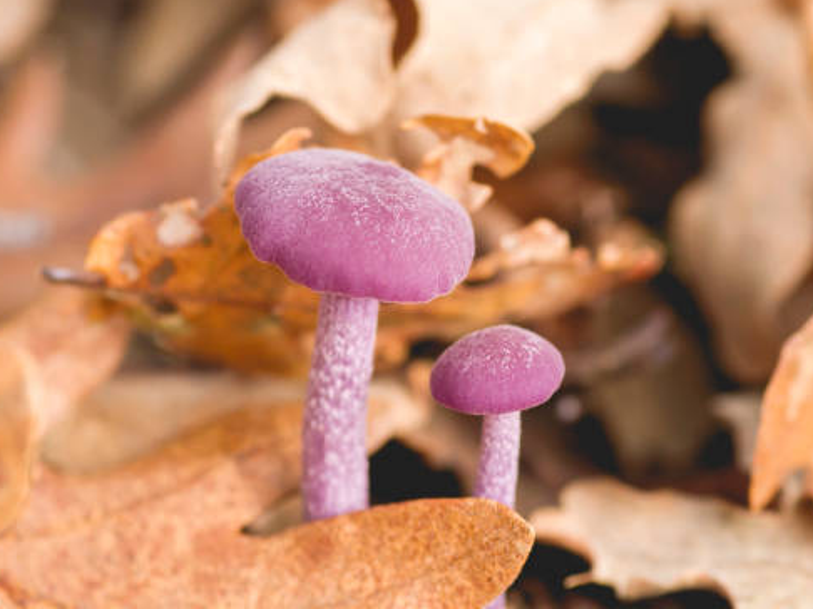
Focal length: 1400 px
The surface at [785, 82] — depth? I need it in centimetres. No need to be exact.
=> 24
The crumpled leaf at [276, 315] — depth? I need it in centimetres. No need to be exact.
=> 20
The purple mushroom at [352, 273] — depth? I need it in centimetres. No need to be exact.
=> 15
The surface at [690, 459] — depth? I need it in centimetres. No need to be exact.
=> 22
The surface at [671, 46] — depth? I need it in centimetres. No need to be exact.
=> 26
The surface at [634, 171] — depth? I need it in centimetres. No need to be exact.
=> 26
